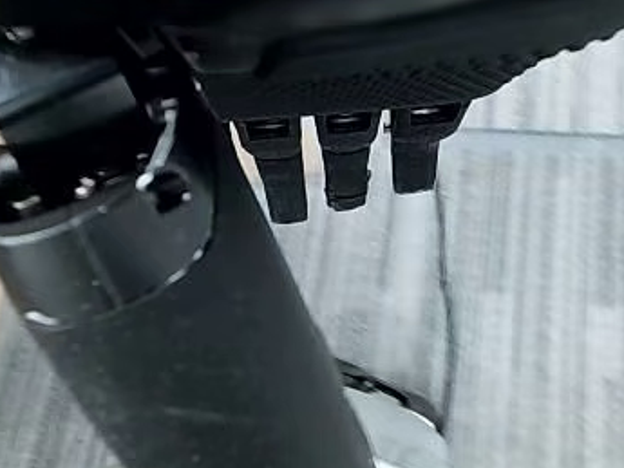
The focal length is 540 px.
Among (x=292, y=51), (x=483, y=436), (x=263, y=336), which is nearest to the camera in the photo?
(x=292, y=51)

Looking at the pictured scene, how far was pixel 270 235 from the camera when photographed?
84mm

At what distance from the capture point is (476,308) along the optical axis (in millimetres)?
580

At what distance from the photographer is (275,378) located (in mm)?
84

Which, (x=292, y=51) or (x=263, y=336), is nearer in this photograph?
(x=292, y=51)

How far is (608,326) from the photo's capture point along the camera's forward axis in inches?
21.82

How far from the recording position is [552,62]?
2.149ft

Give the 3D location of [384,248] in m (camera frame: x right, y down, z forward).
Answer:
(0.079, 0.016, 0.618)

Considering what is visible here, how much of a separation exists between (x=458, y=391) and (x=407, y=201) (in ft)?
0.695

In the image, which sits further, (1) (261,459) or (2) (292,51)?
(1) (261,459)

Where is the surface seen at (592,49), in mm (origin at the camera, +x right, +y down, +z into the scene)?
(317, -209, 652)

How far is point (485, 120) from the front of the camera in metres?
0.645

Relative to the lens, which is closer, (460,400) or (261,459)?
(261,459)

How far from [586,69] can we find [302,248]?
378 millimetres

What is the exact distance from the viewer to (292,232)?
64.1 centimetres

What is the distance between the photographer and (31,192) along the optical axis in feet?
0.238

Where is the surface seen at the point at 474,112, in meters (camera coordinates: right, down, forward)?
(0.186, -0.140, 0.650)

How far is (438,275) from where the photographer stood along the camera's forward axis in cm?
59.8

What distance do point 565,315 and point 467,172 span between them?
0.595 ft

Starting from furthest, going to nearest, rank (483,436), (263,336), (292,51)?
(483,436)
(263,336)
(292,51)

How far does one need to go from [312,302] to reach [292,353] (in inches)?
20.78

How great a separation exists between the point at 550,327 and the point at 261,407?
0.541 meters

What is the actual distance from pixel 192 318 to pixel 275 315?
0.55 inches
